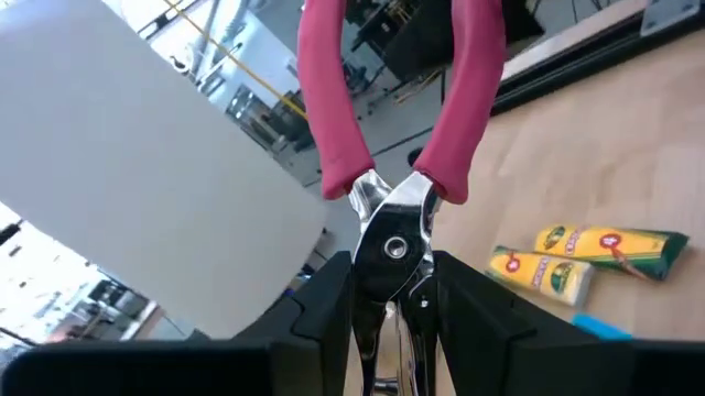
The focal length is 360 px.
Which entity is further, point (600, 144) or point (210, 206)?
point (600, 144)

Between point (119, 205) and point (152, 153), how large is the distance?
42 millimetres

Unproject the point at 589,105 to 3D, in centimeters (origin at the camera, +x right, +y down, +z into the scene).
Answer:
(28.4, -11.7, 42.8)

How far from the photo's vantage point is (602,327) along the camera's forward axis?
24.2 cm

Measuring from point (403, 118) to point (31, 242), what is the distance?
12.753 feet

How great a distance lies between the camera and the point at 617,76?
16.74 inches

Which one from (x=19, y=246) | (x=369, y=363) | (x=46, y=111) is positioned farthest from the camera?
(x=19, y=246)

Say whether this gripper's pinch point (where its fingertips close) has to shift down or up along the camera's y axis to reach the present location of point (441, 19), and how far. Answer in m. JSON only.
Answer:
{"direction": "up", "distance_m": 0.087}

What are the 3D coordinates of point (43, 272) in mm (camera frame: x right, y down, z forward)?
(-2848, 645, 3224)

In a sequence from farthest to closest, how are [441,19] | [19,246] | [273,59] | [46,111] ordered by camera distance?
[273,59] > [19,246] > [46,111] > [441,19]

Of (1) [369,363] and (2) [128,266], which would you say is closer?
(1) [369,363]

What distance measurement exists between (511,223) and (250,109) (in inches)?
184.22

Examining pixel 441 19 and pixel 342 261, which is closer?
pixel 342 261

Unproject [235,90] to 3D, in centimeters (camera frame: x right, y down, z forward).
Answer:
(-154.4, -142.9, 457.1)

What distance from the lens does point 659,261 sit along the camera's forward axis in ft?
0.781

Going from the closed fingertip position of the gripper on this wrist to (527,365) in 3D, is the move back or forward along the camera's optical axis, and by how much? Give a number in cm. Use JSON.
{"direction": "back", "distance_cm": 5.5}

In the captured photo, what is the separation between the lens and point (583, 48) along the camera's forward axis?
19.26 inches

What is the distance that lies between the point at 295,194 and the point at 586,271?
237 mm

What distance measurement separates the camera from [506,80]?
611mm

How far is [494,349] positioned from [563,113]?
0.481 m

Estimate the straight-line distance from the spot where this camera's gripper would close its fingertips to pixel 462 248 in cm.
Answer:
34.2

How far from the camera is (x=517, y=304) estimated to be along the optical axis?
0.071 m

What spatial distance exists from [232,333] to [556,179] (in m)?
0.356

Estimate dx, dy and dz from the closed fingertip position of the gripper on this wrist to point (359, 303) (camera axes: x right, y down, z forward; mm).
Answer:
(-9, 8, -16)

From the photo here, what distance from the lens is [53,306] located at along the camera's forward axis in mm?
3264

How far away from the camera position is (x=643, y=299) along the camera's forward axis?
24.4cm

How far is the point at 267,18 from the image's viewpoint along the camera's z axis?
15.050 feet
